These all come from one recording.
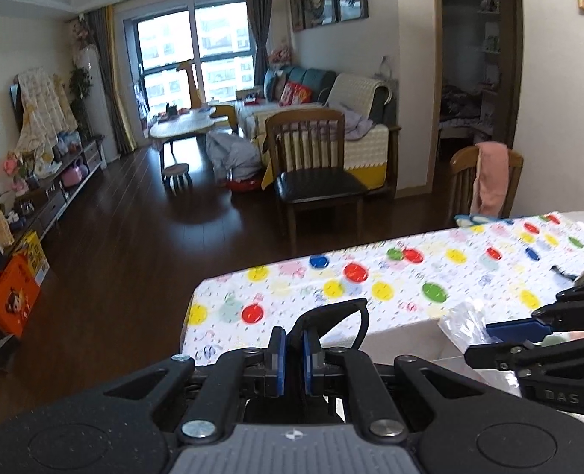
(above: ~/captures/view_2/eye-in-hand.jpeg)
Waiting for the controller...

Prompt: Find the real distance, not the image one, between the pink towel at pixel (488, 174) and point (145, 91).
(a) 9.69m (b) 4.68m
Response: b

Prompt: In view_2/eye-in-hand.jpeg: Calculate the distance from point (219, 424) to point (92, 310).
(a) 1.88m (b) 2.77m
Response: a

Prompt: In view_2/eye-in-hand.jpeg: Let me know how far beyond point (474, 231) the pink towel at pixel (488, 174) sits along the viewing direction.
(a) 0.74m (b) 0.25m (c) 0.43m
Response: c

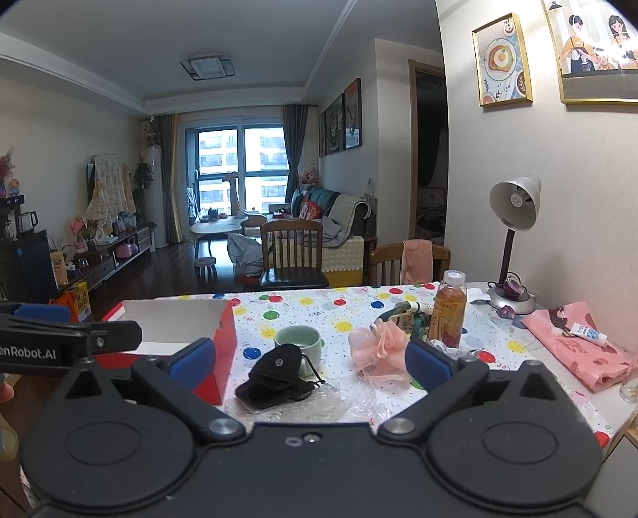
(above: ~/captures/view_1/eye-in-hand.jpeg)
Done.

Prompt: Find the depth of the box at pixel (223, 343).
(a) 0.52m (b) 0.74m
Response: a

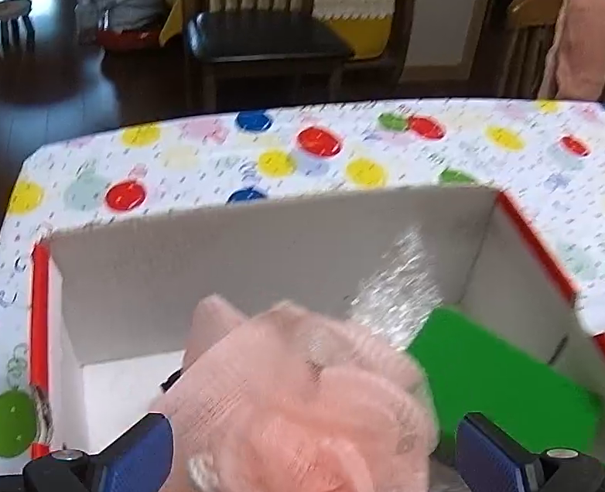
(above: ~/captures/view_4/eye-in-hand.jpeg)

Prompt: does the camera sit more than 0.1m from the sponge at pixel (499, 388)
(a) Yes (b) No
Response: a

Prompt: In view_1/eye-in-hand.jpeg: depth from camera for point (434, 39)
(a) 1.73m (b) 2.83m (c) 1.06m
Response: a

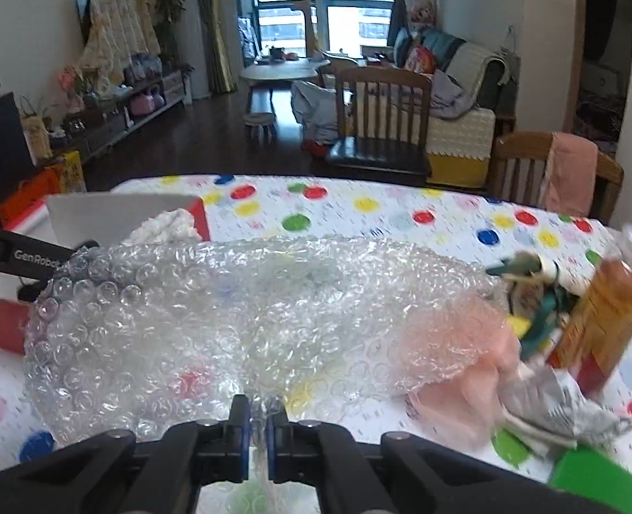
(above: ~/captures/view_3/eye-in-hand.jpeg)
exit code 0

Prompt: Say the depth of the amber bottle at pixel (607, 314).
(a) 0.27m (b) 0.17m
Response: a

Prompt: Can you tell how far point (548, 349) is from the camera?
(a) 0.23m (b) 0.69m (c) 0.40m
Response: c

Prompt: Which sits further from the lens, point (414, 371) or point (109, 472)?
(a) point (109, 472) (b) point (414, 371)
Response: b

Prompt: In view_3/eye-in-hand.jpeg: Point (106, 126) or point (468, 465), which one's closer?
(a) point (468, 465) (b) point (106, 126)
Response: a

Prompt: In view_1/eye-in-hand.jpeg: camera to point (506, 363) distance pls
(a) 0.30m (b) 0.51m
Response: b

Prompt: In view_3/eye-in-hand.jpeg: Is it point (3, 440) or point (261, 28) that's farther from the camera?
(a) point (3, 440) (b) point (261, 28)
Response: b

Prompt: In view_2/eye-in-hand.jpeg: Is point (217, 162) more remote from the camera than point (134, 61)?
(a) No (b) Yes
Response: a

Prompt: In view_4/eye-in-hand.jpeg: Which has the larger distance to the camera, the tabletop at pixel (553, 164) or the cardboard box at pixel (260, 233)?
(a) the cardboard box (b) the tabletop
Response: b

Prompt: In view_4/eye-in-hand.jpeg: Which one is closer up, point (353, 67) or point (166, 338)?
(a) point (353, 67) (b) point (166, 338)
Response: b

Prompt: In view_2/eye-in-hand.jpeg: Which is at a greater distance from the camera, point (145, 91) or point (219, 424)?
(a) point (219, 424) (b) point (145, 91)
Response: b

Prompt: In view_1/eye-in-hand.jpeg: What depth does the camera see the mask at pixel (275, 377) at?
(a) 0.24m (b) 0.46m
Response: b

